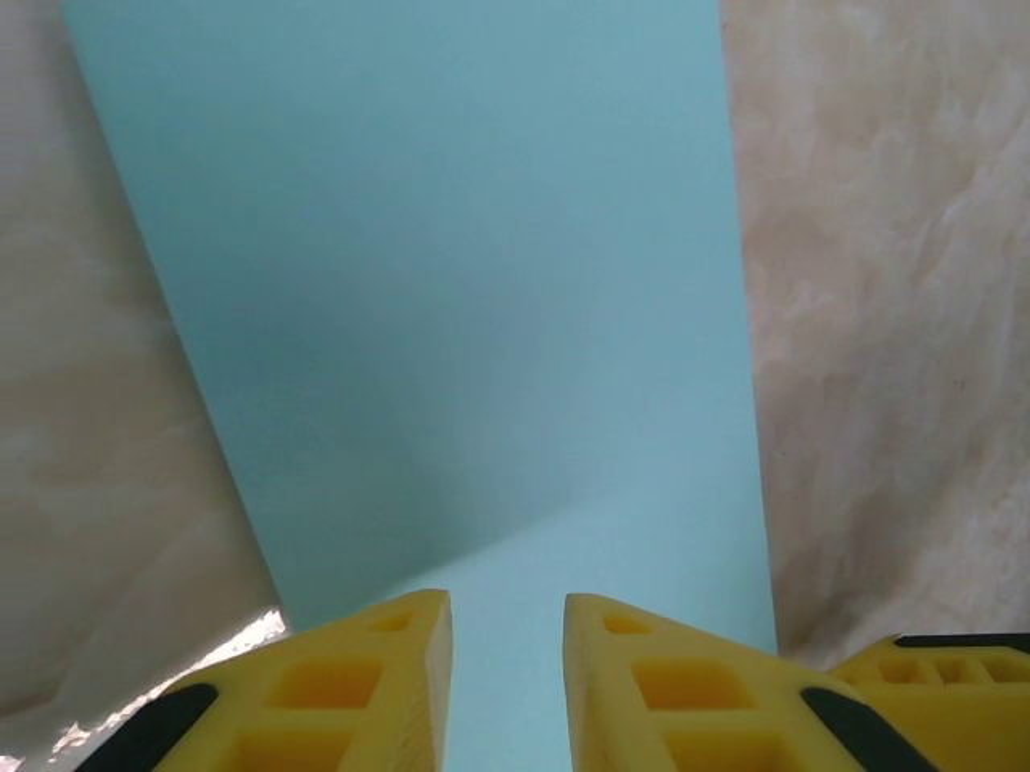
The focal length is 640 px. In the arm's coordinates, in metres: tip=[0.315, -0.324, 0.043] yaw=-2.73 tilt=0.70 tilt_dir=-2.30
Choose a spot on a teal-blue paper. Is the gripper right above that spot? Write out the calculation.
Teal-blue paper: at (438, 224)
Where the gripper would land: (423, 560)
Gap right in the image ≈ 0.005 m
Gap up in the image ≈ 0.059 m
Image right, in the arm's axes = (cos(yaw), sin(yaw)) = (cos(-2.73), sin(-2.73)) = (-0.916, -0.400)
Image up, in the arm's axes = (-sin(yaw), cos(yaw)) = (0.400, -0.916)
Move = gap right × image right + gap up × image up = 0.005 × (-0.916, -0.400) + 0.059 × (0.400, -0.916) = (0.019, -0.056) m
Goal = tip + move = (0.315, -0.324) + (0.019, -0.056) = (0.334, -0.380) m
Length of the move = √(0.019² + (-0.056)²) = 0.059 m
Lined up (within 0.02 m)? 0.059 ≥ 0.02, so no
